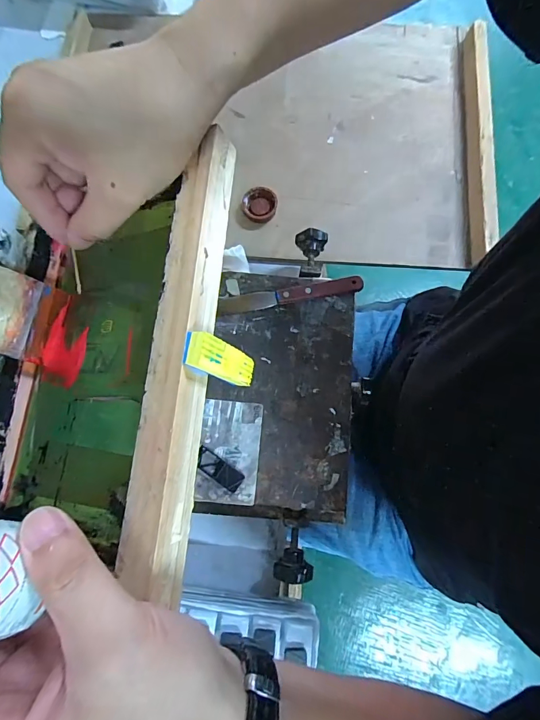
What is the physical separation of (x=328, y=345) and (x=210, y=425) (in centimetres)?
14.8

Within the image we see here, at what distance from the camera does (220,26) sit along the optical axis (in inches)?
7.91

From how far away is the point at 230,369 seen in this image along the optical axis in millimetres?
227

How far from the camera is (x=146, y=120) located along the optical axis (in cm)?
20.3

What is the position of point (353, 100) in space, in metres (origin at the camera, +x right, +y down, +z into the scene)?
(0.120, -0.373, 0.541)

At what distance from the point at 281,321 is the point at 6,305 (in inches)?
9.55

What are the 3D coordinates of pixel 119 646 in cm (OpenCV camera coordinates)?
(-5.8, 11.0, 14.4)

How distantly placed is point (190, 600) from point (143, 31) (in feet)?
2.562

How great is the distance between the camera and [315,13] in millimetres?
225

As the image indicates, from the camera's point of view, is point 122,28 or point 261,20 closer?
point 261,20

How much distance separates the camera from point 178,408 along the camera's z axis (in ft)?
0.676

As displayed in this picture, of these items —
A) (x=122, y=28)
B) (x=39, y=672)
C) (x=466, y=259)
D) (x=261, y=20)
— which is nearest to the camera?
(x=39, y=672)

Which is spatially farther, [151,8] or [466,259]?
[151,8]

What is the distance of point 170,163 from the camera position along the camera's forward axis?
0.726 ft

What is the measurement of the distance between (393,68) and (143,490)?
0.661m

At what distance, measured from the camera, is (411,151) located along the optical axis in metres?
0.522

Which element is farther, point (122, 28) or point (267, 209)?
point (122, 28)

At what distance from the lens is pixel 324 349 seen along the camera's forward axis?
0.399 m

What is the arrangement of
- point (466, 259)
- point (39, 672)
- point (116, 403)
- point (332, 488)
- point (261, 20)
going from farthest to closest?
point (466, 259) → point (332, 488) → point (116, 403) → point (261, 20) → point (39, 672)

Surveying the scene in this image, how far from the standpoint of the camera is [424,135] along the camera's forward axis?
0.526 m

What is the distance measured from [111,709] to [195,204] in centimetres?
24.6

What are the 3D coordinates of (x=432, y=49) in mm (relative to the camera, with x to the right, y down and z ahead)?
(243, -465, 562)

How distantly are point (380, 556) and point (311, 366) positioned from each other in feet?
0.859
